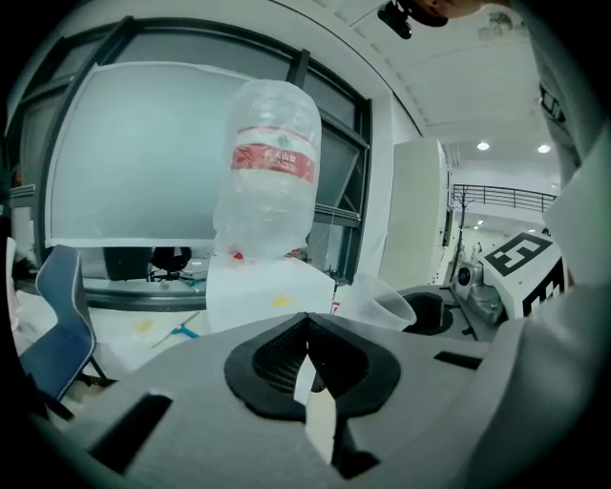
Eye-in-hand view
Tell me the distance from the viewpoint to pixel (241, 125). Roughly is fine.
25 cm from the camera.
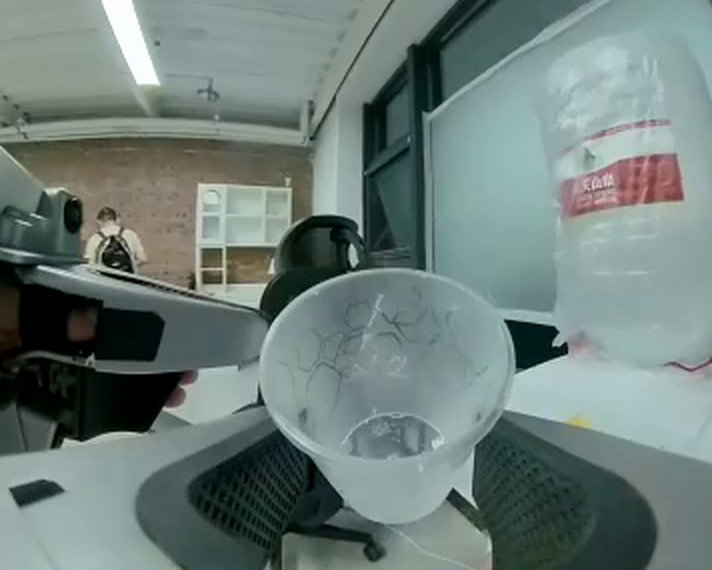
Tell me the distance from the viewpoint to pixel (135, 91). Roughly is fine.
231 cm from the camera.
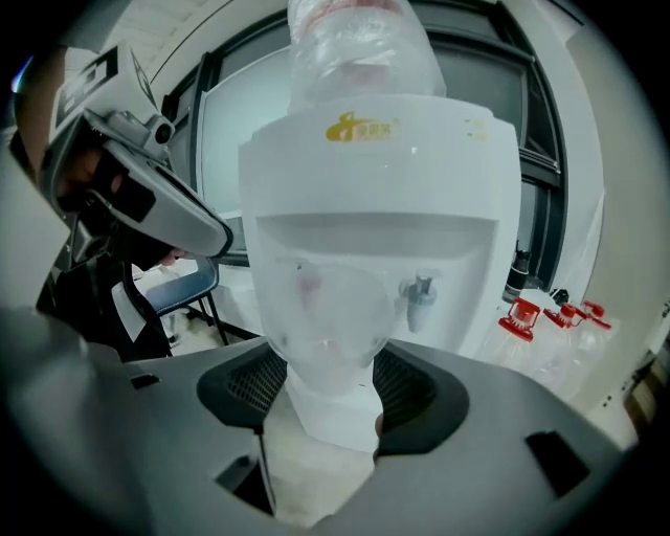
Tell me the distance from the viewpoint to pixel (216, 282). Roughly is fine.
72 cm from the camera.
